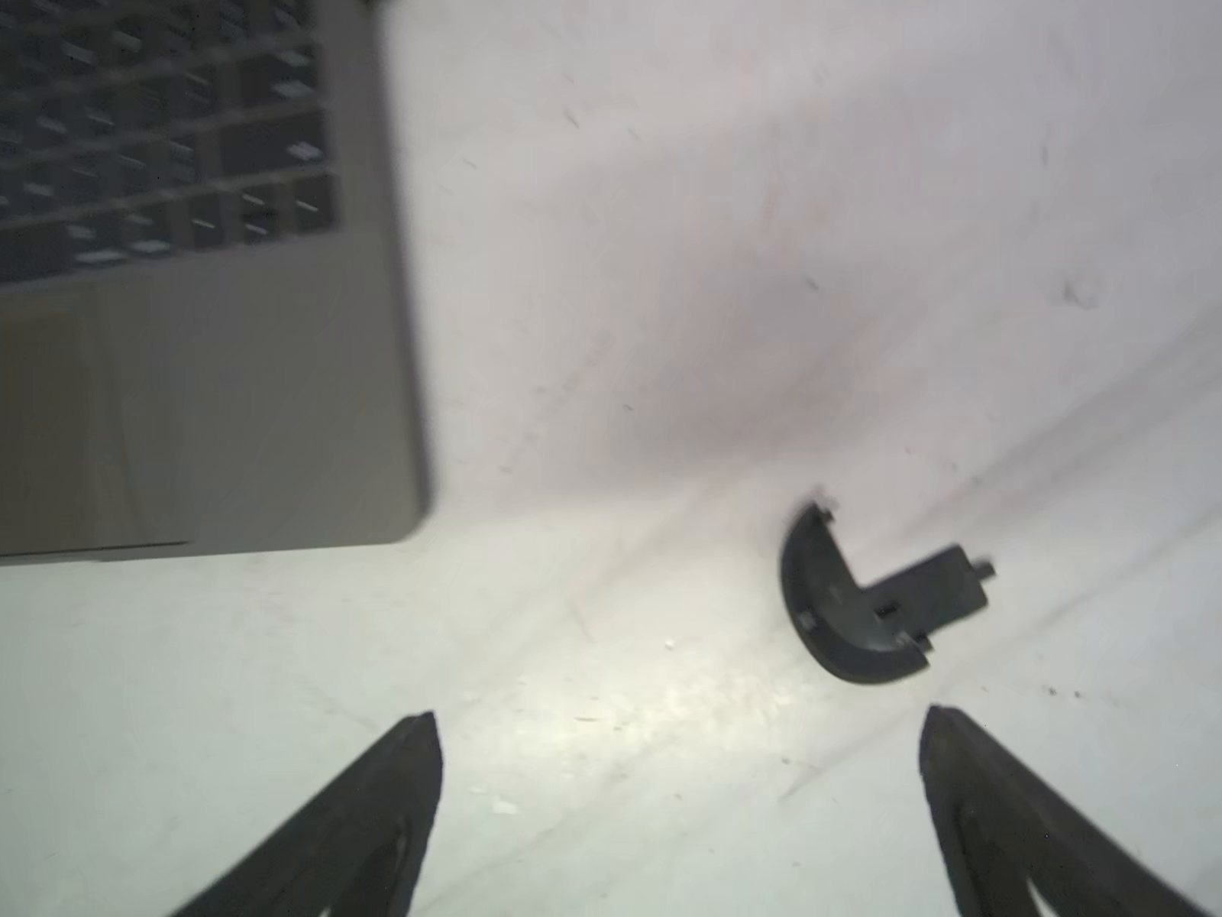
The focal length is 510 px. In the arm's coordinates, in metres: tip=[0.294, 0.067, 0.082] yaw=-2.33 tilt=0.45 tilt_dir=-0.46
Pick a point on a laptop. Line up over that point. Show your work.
Laptop: pixel (187, 393)
Where the gripper would land: (707, 610)
Offset right in the image ≈ -0.177 m
Offset up in the image ≈ 0.063 m
Image right, in the arm's axes = (cos(yaw), sin(yaw)) = (cos(-2.33), sin(-2.33)) = (-0.688, -0.725)
Image up, in the arm's axes = (-sin(yaw), cos(yaw)) = (0.725, -0.688)
Move = offset right · image right + offset up · image up = -0.177 · (-0.688, -0.725) + 0.063 · (0.725, -0.688) = (0.167, 0.085) m
Target = tip + move = (0.294, 0.067) + (0.167, 0.085) = (0.461, 0.152) m
Distance to move = √(0.167² + 0.085²) = 0.187 m
Lined up before moving (within 0.02 m)? 0.187 ≥ 0.02, so no
